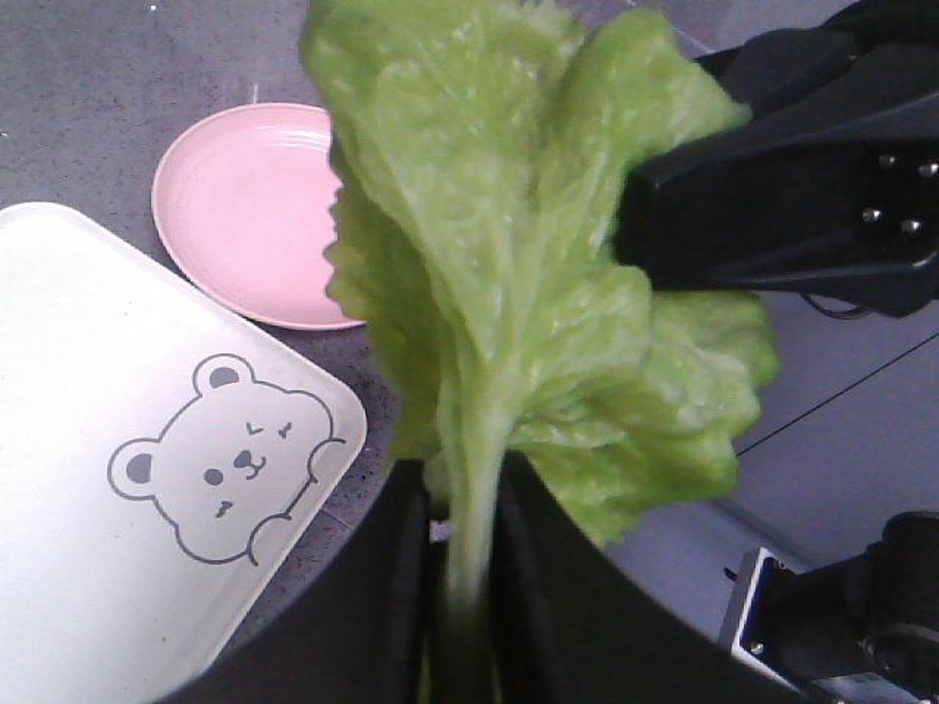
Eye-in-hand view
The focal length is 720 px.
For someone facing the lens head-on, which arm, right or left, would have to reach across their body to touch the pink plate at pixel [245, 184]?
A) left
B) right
A
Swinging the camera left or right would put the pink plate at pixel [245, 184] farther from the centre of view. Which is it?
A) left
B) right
B
